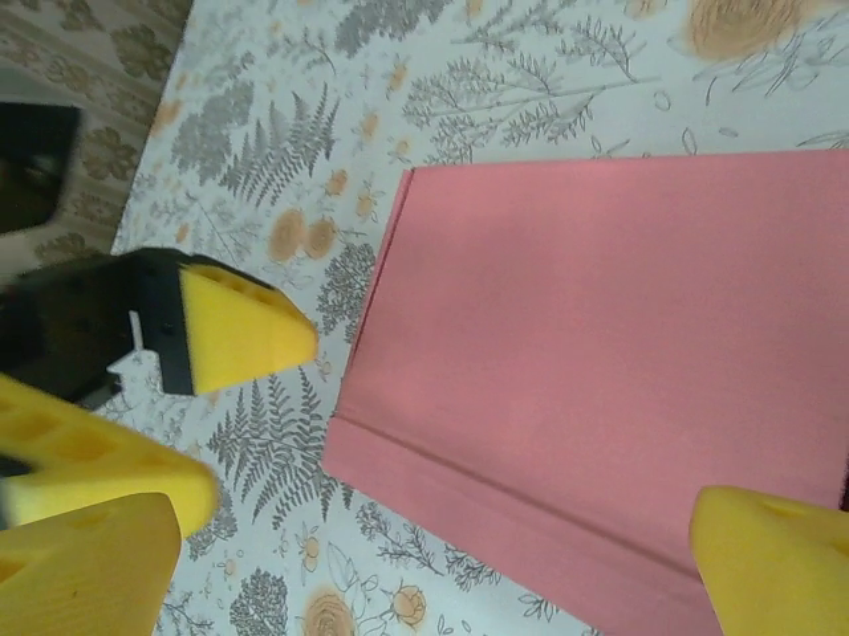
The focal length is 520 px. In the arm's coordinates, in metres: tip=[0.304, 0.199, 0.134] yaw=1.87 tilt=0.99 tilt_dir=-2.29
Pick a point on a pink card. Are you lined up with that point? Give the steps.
Pink card: at (597, 341)
Going straight down, the gripper lands at: (622, 507)
Error right in the picture ≈ -0.001 m
Error up in the picture ≈ 0.056 m
Picture right, in the arm's axes = (cos(yaw), sin(yaw)) = (cos(1.87), sin(1.87)) = (-0.295, 0.956)
Picture up, in the arm's axes = (-sin(yaw), cos(yaw)) = (-0.956, -0.295)
Move = error right * picture right + error up * picture up = -0.001 * (-0.295, 0.956) + 0.056 * (-0.956, -0.295) = (-0.053, -0.017) m
New position = tip + move = (0.304, 0.199) + (-0.053, -0.017) = (0.251, 0.182) m
Distance to move = sqrt((-0.053)^2 + (-0.017)^2) = 0.056 m
Lined up (within 0.02 m)? 0.056 >= 0.02, so no
